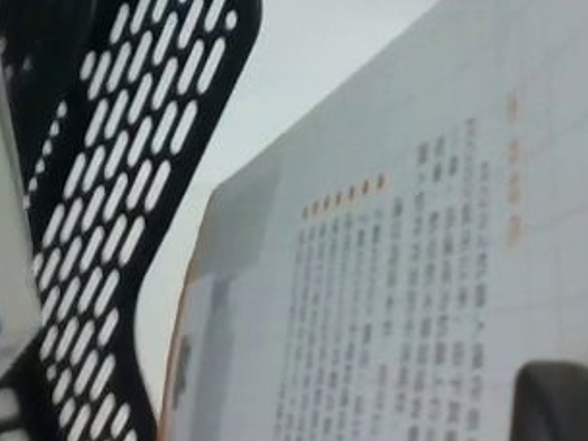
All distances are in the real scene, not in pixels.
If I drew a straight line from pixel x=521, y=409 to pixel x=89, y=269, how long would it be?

They're about 473 millimetres apart.

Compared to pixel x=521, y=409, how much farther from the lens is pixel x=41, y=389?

Looks like 476 millimetres.

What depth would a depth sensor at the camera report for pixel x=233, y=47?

501 millimetres.

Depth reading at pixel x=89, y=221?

I'd say 567 millimetres.

